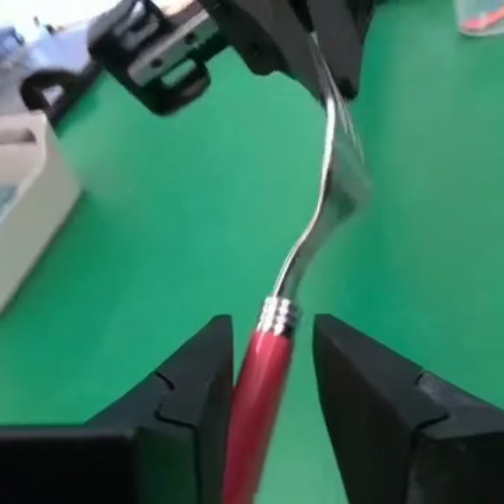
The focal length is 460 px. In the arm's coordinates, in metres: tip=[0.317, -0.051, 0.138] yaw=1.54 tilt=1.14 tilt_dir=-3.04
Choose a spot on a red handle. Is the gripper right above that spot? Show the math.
Red handle: at (256, 385)
Where the gripper would land: (274, 335)
Gap right in the picture ≈ -0.005 m
Gap up in the picture ≈ -0.014 m
Picture right, in the arm's axes = (cos(yaw), sin(yaw)) = (cos(1.54), sin(1.54)) = (0.031, 1.000)
Picture up, in the arm's axes = (-sin(yaw), cos(yaw)) = (-1.000, 0.031)
Move = gap right × picture right + gap up × picture up = -0.005 × (0.031, 1.000) + (-0.014) × (-1.000, 0.031) = (0.014, -0.005) m
Goal = tip + move = (0.317, -0.051) + (0.014, -0.005) = (0.331, -0.056) m
Length of the move = √(0.014² + (-0.005)²) = 0.015 m
Lined up (within 0.02 m)? 0.015 < 0.02, so yes
